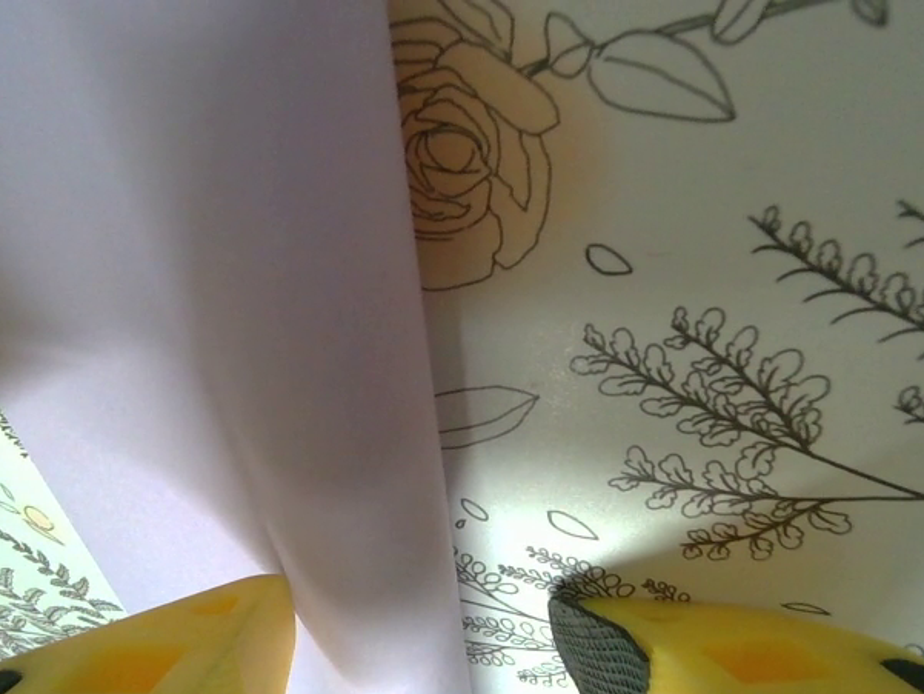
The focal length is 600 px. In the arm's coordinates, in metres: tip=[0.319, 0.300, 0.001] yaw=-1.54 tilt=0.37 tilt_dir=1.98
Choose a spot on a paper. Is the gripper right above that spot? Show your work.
Paper: pixel (671, 196)
Where the gripper would land: (448, 597)
Error right in the image ≈ 0.021 m
Error up in the image ≈ 0.064 m
Image right, in the arm's axes = (cos(yaw), sin(yaw)) = (cos(-1.54), sin(-1.54)) = (0.031, -1.000)
Image up, in the arm's axes = (-sin(yaw), cos(yaw)) = (1.000, 0.031)
Move = error right × image right + error up × image up = 0.021 × (0.031, -1.000) + 0.064 × (1.000, 0.031) = (0.065, -0.019) m
New position = tip + move = (0.319, 0.300) + (0.065, -0.019) = (0.384, 0.281) m
Length of the move = √(0.065² + (-0.019)²) = 0.068 m
Lined up (within 0.02 m)? 0.068 ≥ 0.02, so no
